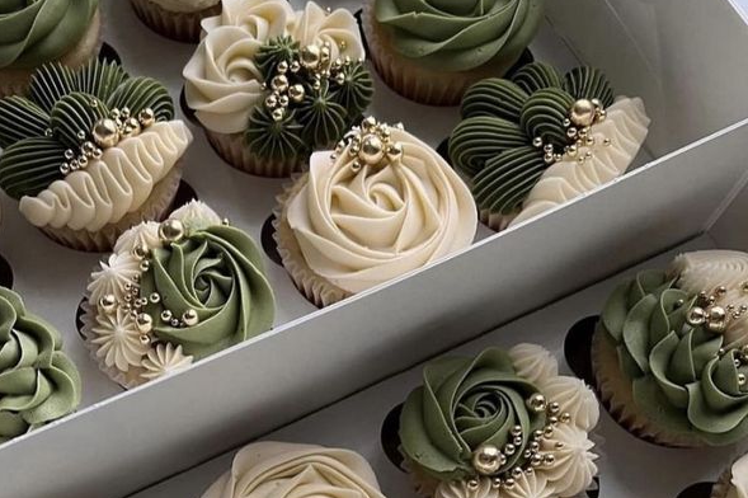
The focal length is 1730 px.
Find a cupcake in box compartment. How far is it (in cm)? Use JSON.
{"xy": [89, 151], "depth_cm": 58.5}
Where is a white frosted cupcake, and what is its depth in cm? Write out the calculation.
Position in the image: (371, 214)
Edge pixels: (282, 254), (457, 175)
Apparent size = √((457 − 282)² + (254 − 175)²) = 192 px
True size ≈ 6.6 cm
Distance = focal length × true size / apparent size = 1730 × 6.6 / 192 = 59.5 cm
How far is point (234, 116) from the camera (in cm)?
60.9
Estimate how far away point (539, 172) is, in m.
0.60
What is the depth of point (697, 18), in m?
0.58
